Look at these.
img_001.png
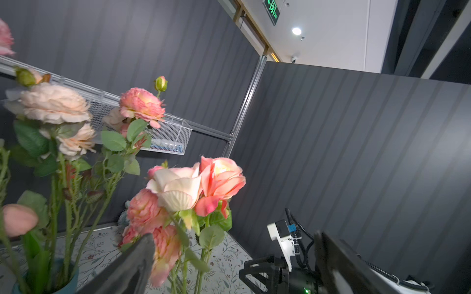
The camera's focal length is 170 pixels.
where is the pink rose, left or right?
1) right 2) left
2) left
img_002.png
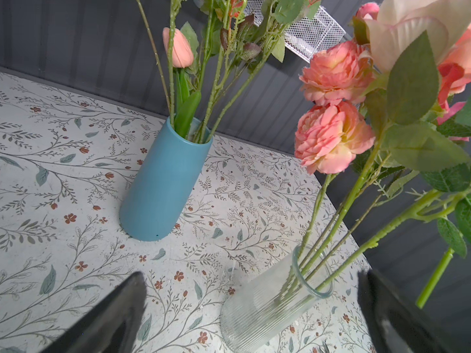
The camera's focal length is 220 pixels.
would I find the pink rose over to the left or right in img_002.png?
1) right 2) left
1) right
